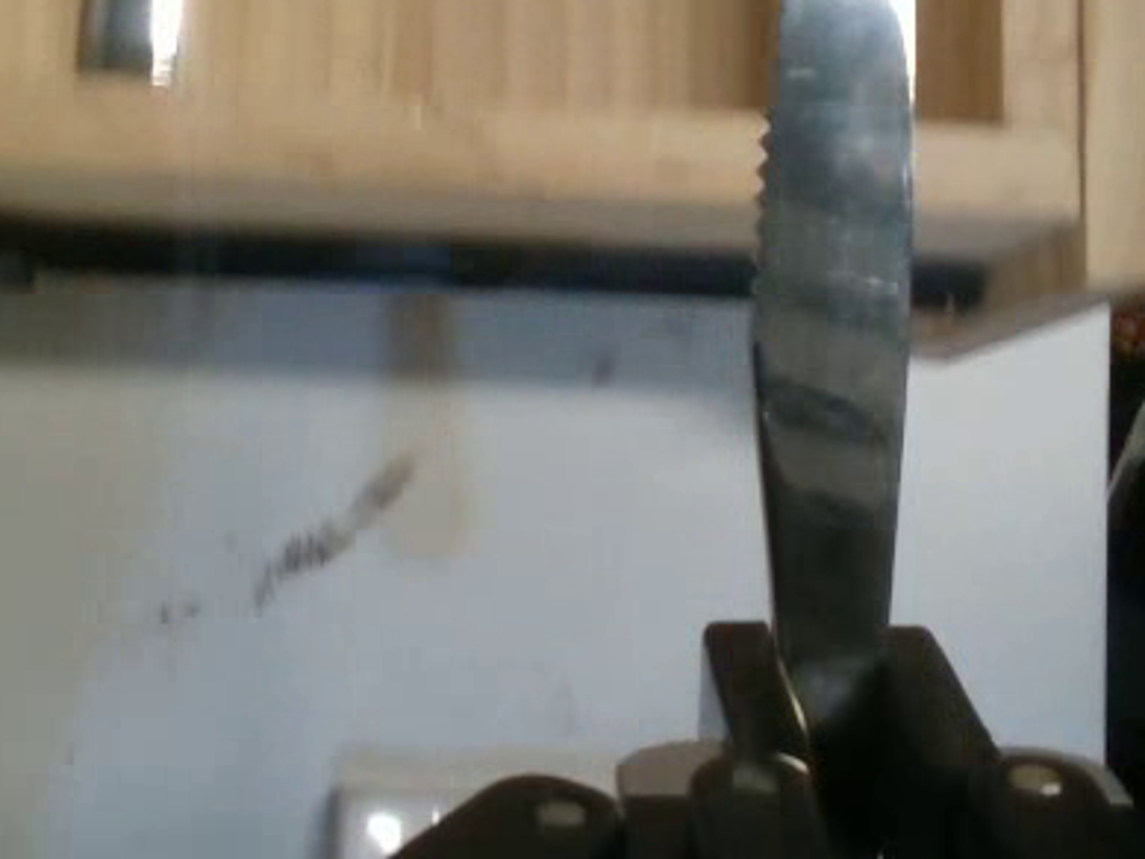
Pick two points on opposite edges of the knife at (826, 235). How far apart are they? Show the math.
Physical size ≈ 1.4 cm
Endpoints: (762, 234), (912, 237)
Size in the image = √((912 − 762)² + (237 − 234)²) = 150 px
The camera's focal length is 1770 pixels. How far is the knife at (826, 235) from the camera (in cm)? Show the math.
Distance = focal length × physical size ÷ size in the image = 1770 × 1.4 ÷ 150 = 16.5 cm
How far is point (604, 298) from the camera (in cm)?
42.2
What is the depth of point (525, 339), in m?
0.417
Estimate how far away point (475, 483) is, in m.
0.411
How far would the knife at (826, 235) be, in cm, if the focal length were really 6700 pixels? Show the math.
Distance = focal length × physical size ÷ size in the image = 6700 × 1.4 ÷ 150 = 62.5 cm
